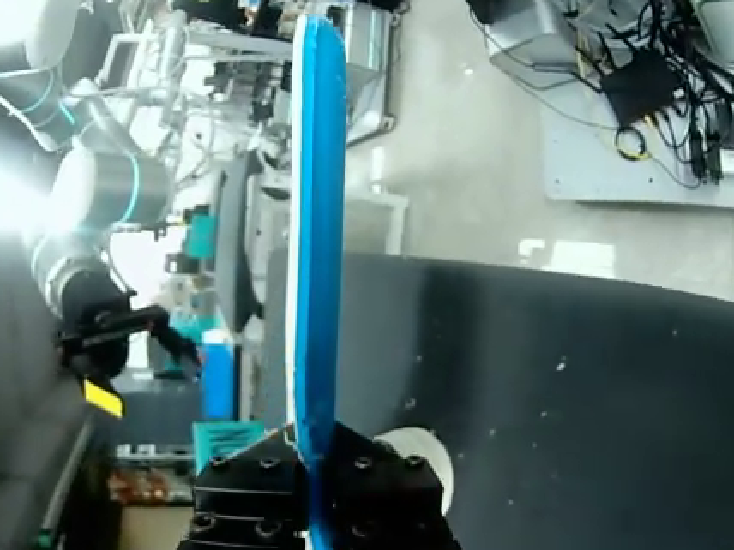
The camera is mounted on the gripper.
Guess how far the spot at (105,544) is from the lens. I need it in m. 2.42 metres
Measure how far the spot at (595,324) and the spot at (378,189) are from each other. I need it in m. 1.82 metres
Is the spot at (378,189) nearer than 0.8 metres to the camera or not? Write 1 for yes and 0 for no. 0
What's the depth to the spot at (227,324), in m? 1.56 metres
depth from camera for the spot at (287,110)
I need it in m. 2.96 metres
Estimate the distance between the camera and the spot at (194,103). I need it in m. 3.02 metres
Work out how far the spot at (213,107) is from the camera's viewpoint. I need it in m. 3.23 metres
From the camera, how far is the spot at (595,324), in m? 0.15 metres
